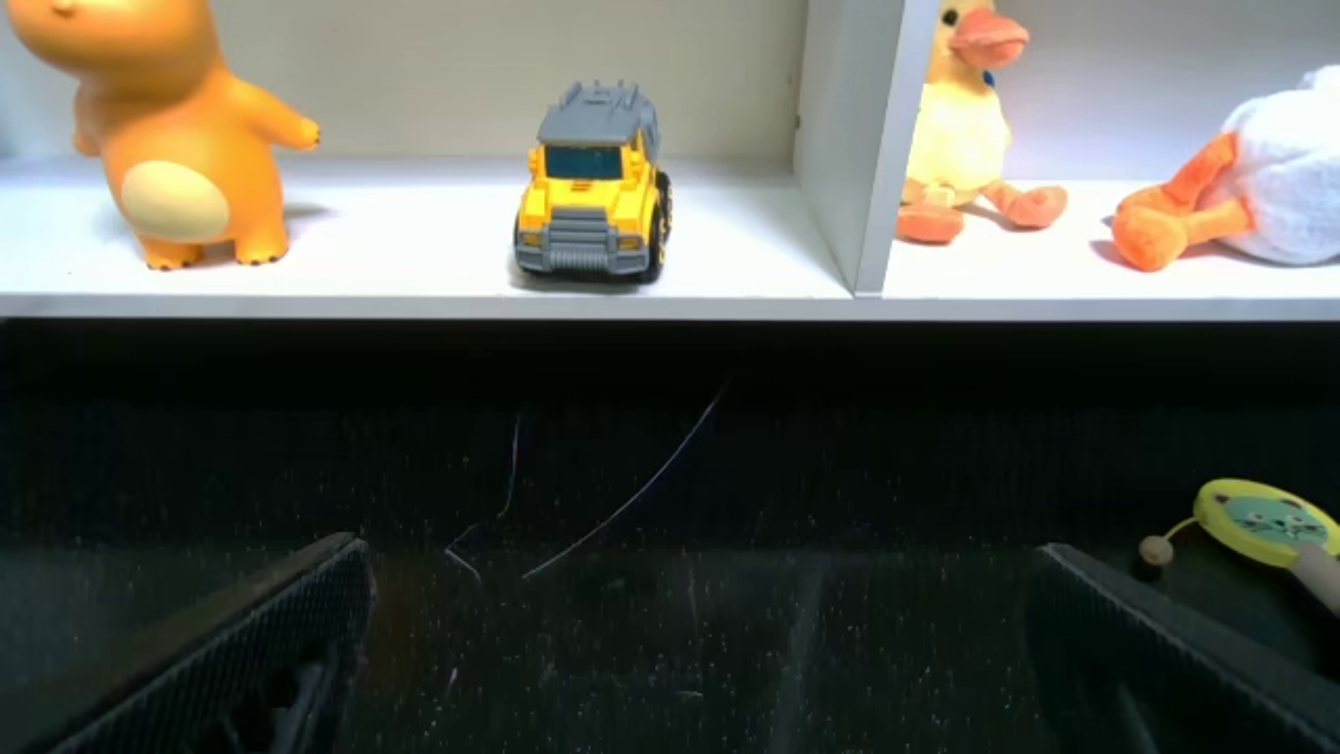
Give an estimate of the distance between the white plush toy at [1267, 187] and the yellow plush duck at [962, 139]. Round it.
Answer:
13 centimetres
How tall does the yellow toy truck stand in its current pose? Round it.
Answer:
7 centimetres
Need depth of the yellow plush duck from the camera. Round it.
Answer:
34 centimetres
